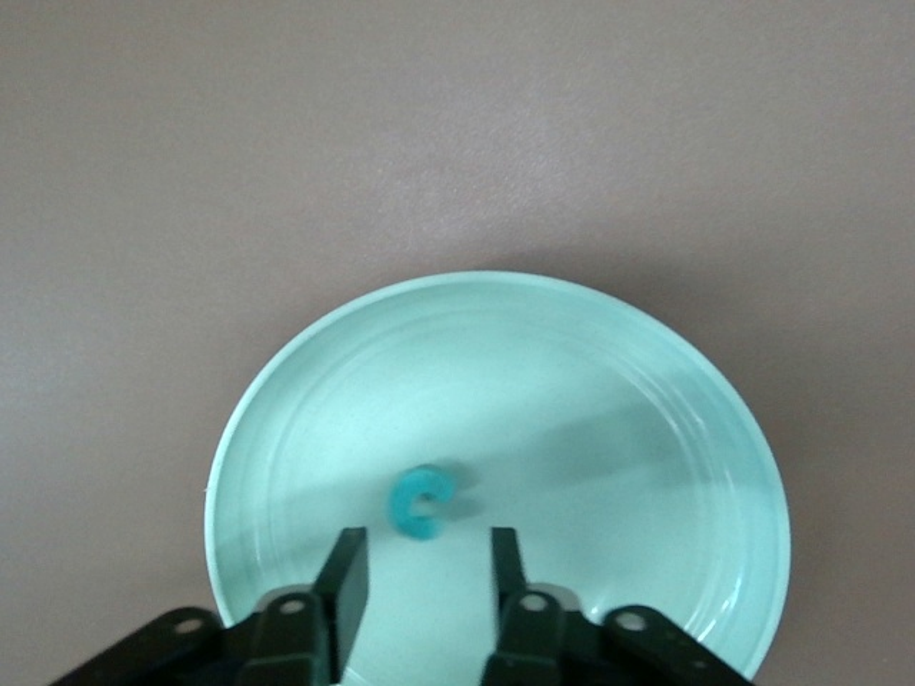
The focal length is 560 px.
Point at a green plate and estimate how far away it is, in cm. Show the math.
Location: (582, 428)
Opposite edges: (210, 478), (778, 478)
Size in the image = 778 - 210 = 568 px
Actual size: about 18.3 cm
Distance from the camera = focal length * actual size / size in the image = 560 * 18.3 / 568 = 18.0 cm
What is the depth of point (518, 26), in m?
0.176
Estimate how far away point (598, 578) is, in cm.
19.8
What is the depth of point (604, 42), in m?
0.175
